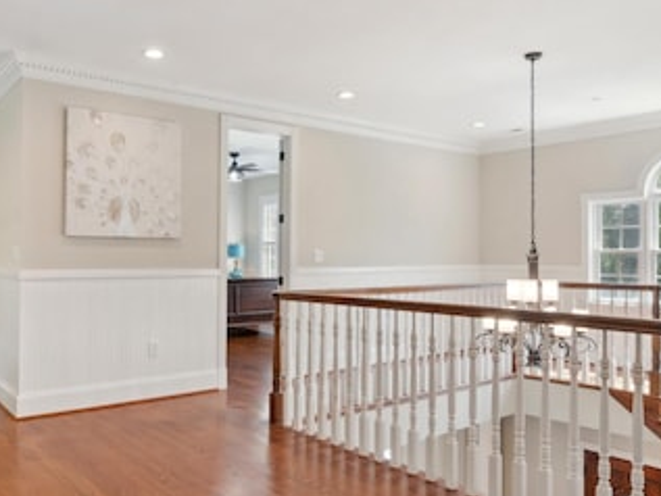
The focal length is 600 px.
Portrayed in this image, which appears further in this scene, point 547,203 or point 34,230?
point 547,203

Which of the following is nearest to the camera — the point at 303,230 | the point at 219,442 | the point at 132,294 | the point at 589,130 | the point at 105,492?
the point at 105,492

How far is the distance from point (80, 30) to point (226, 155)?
192cm

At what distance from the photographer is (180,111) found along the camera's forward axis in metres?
4.99

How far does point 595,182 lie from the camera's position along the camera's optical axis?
23.6 ft

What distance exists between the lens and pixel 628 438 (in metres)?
5.76

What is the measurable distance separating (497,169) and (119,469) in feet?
20.4

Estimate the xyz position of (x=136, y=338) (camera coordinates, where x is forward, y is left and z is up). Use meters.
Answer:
(4.67, 1.58, -0.74)

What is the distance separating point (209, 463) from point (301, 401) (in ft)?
3.23

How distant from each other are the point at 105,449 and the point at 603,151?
241 inches

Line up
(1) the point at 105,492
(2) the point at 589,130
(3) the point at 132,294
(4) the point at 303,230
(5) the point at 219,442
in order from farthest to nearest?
1. (2) the point at 589,130
2. (4) the point at 303,230
3. (3) the point at 132,294
4. (5) the point at 219,442
5. (1) the point at 105,492

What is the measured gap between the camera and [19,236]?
415cm

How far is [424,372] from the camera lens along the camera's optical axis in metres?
5.54

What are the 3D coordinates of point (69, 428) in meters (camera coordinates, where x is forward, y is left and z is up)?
(3.86, 1.79, -1.23)

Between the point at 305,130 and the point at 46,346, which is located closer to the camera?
the point at 46,346

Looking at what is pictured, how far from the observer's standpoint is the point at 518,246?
25.5 feet

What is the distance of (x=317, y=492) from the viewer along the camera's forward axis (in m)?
3.00

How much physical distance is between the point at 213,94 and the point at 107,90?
964mm

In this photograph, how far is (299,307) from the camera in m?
4.20

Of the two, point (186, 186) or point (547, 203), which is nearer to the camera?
point (186, 186)

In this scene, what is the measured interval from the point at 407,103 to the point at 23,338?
3.99 metres

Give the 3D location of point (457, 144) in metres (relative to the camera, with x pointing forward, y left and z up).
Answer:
(7.77, -1.51, 1.27)

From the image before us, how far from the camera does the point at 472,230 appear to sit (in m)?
8.04
